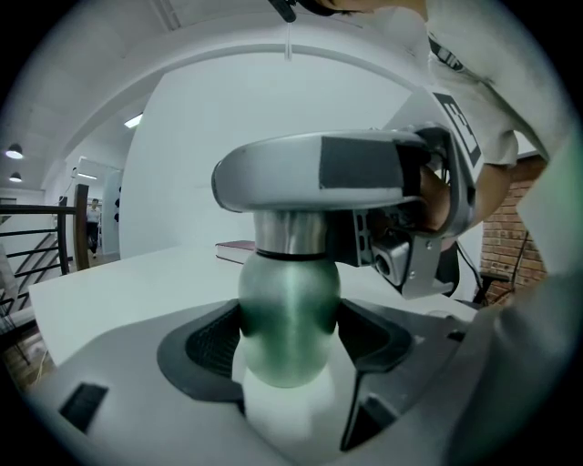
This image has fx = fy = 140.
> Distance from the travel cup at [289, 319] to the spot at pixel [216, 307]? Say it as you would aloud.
four centimetres
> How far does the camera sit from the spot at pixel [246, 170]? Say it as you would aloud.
five centimetres
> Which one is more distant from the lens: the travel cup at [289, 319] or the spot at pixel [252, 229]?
the spot at pixel [252, 229]
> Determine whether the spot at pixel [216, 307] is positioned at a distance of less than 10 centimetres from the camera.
yes
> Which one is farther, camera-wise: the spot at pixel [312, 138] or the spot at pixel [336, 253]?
the spot at pixel [336, 253]
